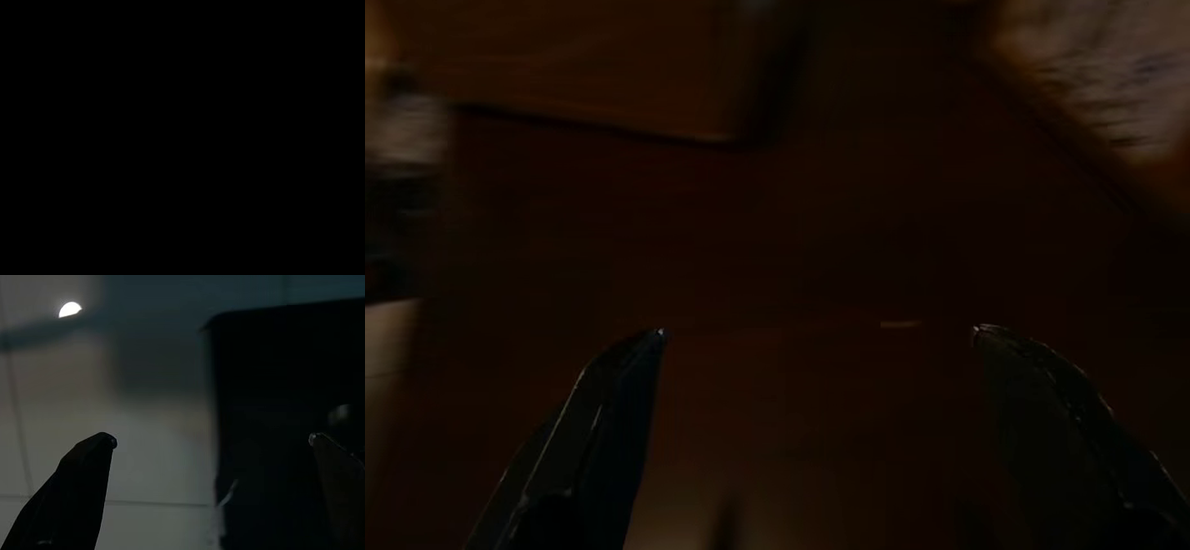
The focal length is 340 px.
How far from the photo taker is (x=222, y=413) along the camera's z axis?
0.661 m

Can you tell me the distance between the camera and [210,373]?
0.648 m

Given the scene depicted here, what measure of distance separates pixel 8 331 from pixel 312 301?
2.027ft

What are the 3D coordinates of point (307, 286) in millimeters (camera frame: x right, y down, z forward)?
(217, -218, 578)

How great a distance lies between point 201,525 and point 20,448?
443mm

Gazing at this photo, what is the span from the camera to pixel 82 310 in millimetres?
673

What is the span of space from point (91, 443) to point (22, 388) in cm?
72.1

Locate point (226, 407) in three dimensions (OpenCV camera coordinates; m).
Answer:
(0.084, -0.011, 0.657)

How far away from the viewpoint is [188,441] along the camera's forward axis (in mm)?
690

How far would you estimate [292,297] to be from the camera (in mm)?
588

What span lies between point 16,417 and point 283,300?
0.617 meters

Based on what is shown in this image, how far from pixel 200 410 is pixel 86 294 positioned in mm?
323

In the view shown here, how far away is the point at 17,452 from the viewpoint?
2.575ft

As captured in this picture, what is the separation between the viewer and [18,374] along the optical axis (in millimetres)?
738

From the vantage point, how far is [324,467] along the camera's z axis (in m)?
0.109

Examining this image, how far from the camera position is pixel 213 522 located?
72.3 centimetres

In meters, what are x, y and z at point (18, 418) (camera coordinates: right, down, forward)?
(-0.369, 0.014, 0.764)

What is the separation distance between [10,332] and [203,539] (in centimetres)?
60.8
